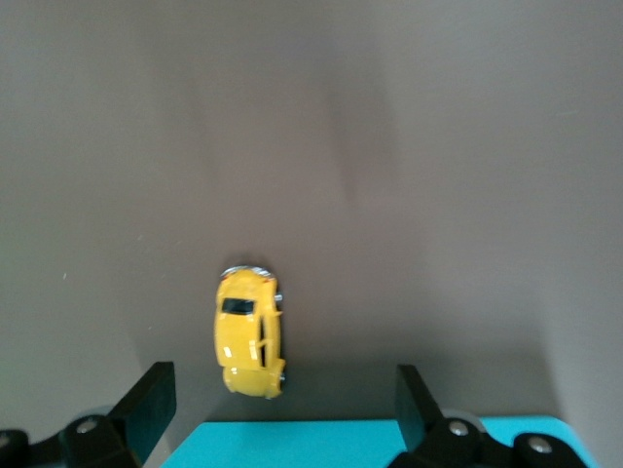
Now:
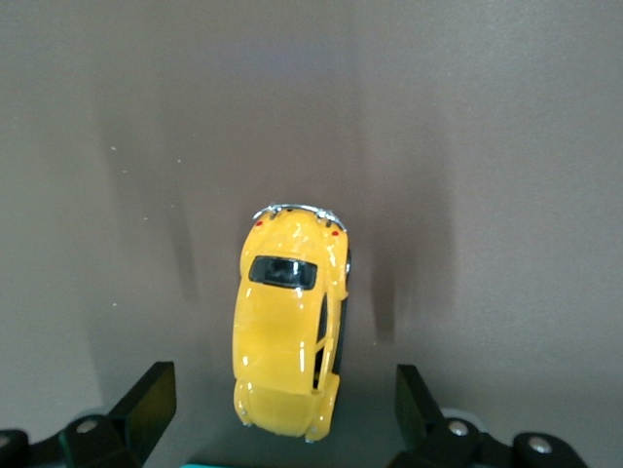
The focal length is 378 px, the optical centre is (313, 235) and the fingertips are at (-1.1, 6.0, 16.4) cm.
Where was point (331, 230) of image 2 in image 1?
[265, 278]
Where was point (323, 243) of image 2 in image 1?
[260, 286]
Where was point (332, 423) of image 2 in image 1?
[282, 386]
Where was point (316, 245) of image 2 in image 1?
[256, 288]
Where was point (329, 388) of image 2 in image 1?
[274, 366]
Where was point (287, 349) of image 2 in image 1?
[244, 347]
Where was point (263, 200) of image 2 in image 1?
[230, 261]
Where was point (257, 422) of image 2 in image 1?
[239, 390]
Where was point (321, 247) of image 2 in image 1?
[259, 289]
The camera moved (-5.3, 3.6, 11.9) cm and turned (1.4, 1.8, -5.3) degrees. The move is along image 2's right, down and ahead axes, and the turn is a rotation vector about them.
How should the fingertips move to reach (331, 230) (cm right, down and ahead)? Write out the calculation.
Same point in image 1: (265, 278)
Lens distortion: small
Corrected for the turn = (265, 278) rotated by (-1.4, -1.8, 5.3) degrees = (249, 282)
Disparity in x = 249 − 331 = -82 px
Pixels from centre = 249 − 313 = -64 px
Depth = (focal length × move right − pixels from centre × move ahead) / disparity = (378 × (-5.3) − (-64) × 11.9) / (-82) = (-2003.4 − (-761.6)) / (-82) = -1241.8 / (-82) = 15.1 cm
Right of the camera = (x − centre x) × depth / focal length = (331 − 313) × 15.1 / 378 = 0.7 cm
Down from the camera = (y − centre y) × depth / focal length = (230 − 235) × 15.1 / 378 = -0.2 cm
From the fingertips = (right, down, depth) − fingertips = (0.7, -0.2, 15.1) − (-1.1, 6.0, 16.4) = (1.8, -6.2, -1.3) cm
Would closing now pinch that exact spot? no
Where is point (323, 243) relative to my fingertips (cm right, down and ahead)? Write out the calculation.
Same point in image 1: (260, 286)
Lens distortion: small
Corrected for the turn = (260, 286) rotated by (-1.4, -1.8, 5.3) degrees = (243, 290)
Disparity in x = 243 − 323 = -80 px
Pixels from centre = 243 − 313 = -70 px
Depth = (focal length × move right − pixels from centre × move ahead) / disparity = (378 × (-5.3) − (-70) × 11.9) / (-80) = (-2003.4 − (-833)) / (-80) = -1170.4 / (-80) = 14.6 cm
Right of the camera = (x − centre x) × depth / focal length = (323 − 313) × 14.6 / 378 = 0.4 cm
Down from the camera = (y − centre y) × depth / focal length = (243 − 235) × 14.6 / 378 = 0.3 cm
From the fingertips = (right, down, depth) − fingertips = (0.4, 0.3, 14.6) − (-1.1, 6.0, 16.4) = (1.5, -5.7, -1.8) cm
Would closing now pinch that exact spot? no
